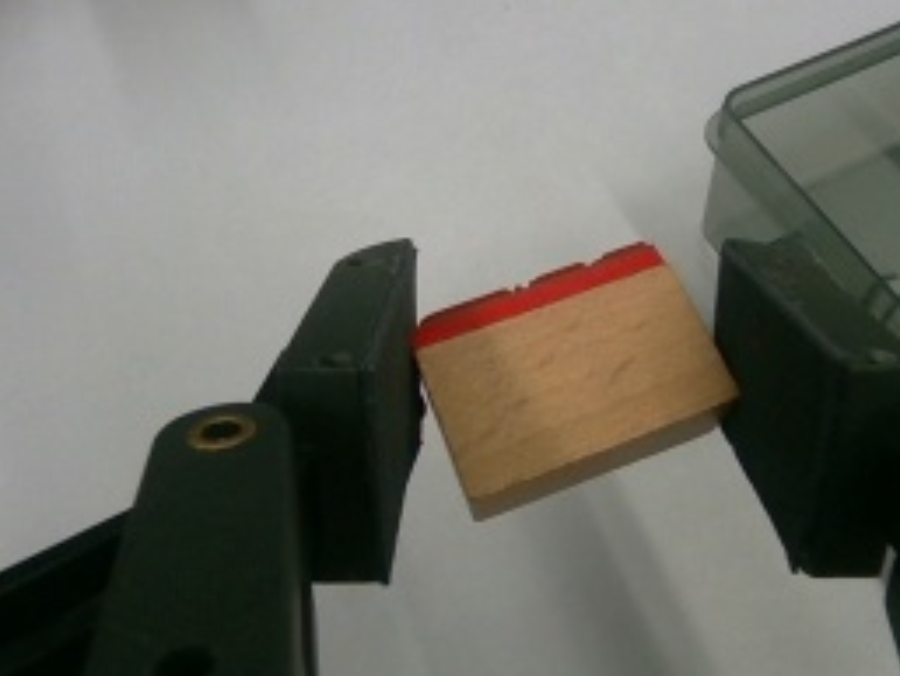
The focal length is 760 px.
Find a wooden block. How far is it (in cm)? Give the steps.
Location: (572, 373)
Edges: (442, 423), (703, 322)
Span in pixels = √((703 − 442)² + (423 − 322)²) = 280 px
Real span ≈ 3.2 cm
Distance = focal length × real span / span in pixels = 760 × 3.2 / 280 = 8.7 cm
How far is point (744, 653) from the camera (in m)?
0.134
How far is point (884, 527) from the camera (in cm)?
7.3
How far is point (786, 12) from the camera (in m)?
0.215
